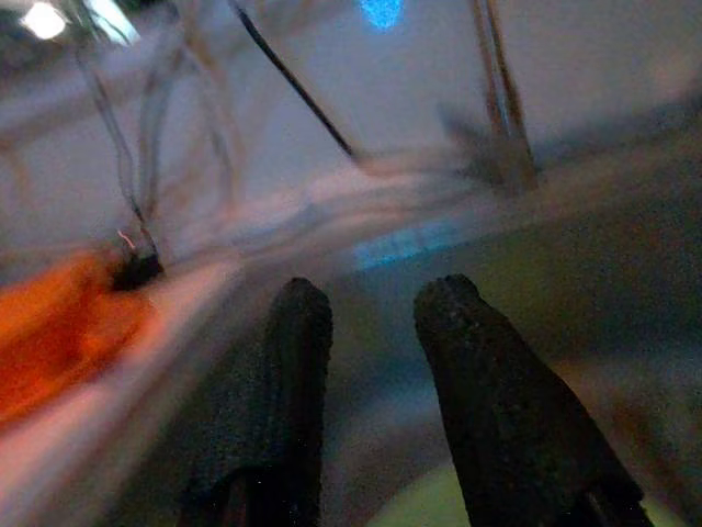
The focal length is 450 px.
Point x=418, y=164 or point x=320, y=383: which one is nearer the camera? point x=320, y=383
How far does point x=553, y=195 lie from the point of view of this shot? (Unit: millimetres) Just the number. 372
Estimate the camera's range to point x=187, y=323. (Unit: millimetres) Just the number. 375
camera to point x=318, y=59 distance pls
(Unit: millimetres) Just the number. 401
